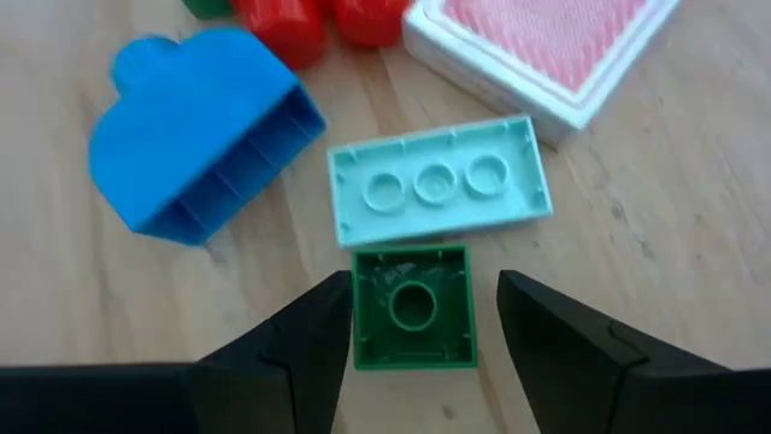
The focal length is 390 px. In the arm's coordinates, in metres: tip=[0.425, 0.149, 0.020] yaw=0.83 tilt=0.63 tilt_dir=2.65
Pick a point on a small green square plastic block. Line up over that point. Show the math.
Small green square plastic block: at (411, 320)
Going straight down, the gripper lands at: (424, 285)
Gap right in the image ≈ -0.003 m
Gap up in the image ≈ -0.010 m
Image right, in the arm's axes = (cos(yaw), sin(yaw)) = (cos(0.83), sin(0.83)) = (0.675, 0.738)
Image up, in the arm's axes = (-sin(yaw), cos(yaw)) = (-0.738, 0.675)
Move = gap right · image right + gap up · image up = -0.003 · (0.675, 0.738) + (-0.010) · (-0.738, 0.675) = (0.005, -0.009) m
New position = tip + move = (0.425, 0.149) + (0.005, -0.009) = (0.430, 0.140) m
Length of the move = √(0.005² + (-0.009)²) = 0.010 m
Lined up before moving (within 0.02 m)? 0.010 < 0.02, so yes
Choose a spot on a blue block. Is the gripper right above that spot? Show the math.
Blue block: at (198, 133)
Going straight down, the gripper lands at: (424, 285)
Gap right in the image ≈ -0.060 m
Gap up in the image ≈ 0.041 m
Image right, in the arm's axes = (cos(yaw), sin(yaw)) = (cos(0.83), sin(0.83)) = (0.675, 0.738)
Image up, in the arm's axes = (-sin(yaw), cos(yaw)) = (-0.738, 0.675)
Move = gap right · image right + gap up · image up = -0.060 · (0.675, 0.738) + 0.041 · (-0.738, 0.675) = (-0.071, -0.017) m
New position = tip + move = (0.425, 0.149) + (-0.071, -0.017) = (0.354, 0.132) m
Length of the move = √((-0.071)² + (-0.017)²) = 0.073 m
Lined up (within 0.02 m)? 0.073 ≥ 0.02, so no
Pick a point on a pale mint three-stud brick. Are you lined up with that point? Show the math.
Pale mint three-stud brick: at (440, 182)
Going straight down, the gripper lands at: (424, 285)
Gap right in the image ≈ 0.005 m
Gap up in the image ≈ 0.030 m
Image right, in the arm's axes = (cos(yaw), sin(yaw)) = (cos(0.83), sin(0.83)) = (0.675, 0.738)
Image up, in the arm's axes = (-sin(yaw), cos(yaw)) = (-0.738, 0.675)
Move = gap right · image right + gap up · image up = 0.005 · (0.675, 0.738) + 0.030 · (-0.738, 0.675) = (-0.019, 0.024) m
New position = tip + move = (0.425, 0.149) + (-0.019, 0.024) = (0.406, 0.173) m
Length of the move = √((-0.019)² + 0.024²) = 0.031 m
Lined up (within 0.02 m)? 0.031 ≥ 0.02, so no
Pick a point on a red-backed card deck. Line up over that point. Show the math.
Red-backed card deck: at (548, 44)
Going straight down, the gripper lands at: (424, 285)
Gap right in the image ≈ 0.039 m
Gap up in the image ≈ 0.071 m
Image right, in the arm's axes = (cos(yaw), sin(yaw)) = (cos(0.83), sin(0.83)) = (0.675, 0.738)
Image up, in the arm's axes = (-sin(yaw), cos(yaw)) = (-0.738, 0.675)
Move = gap right · image right + gap up · image up = 0.039 · (0.675, 0.738) + 0.071 · (-0.738, 0.675) = (-0.026, 0.077) m
New position = tip + move = (0.425, 0.149) + (-0.026, 0.077) = (0.399, 0.226) m
Length of the move = √((-0.026)² + 0.077²) = 0.081 m
Lined up before moving (within 0.02 m)? 0.081 ≥ 0.02, so no
